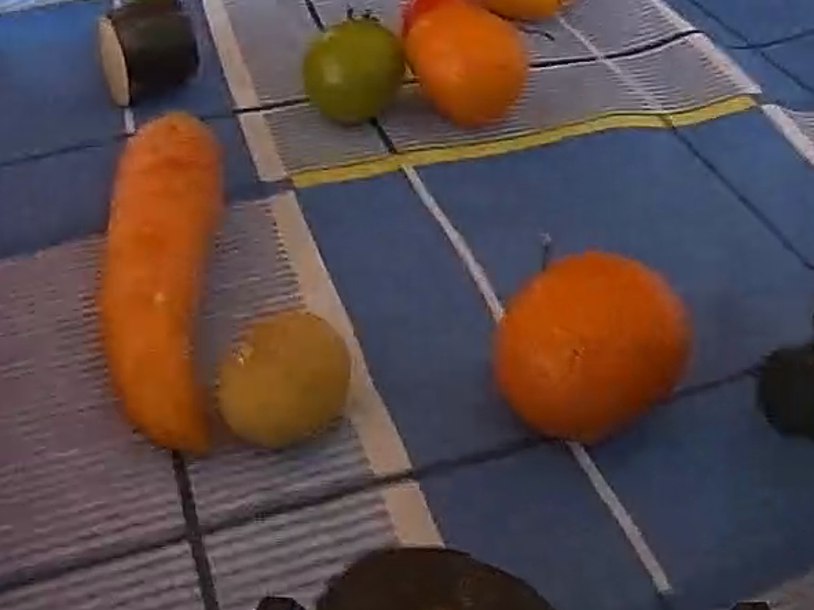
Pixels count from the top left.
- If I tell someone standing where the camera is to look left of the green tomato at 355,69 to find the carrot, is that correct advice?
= yes
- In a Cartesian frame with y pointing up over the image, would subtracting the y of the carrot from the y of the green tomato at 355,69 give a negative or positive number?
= positive
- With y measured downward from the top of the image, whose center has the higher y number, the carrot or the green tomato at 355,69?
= the carrot
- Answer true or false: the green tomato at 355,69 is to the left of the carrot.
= false
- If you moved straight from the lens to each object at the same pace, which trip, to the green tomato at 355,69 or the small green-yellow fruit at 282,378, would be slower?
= the green tomato
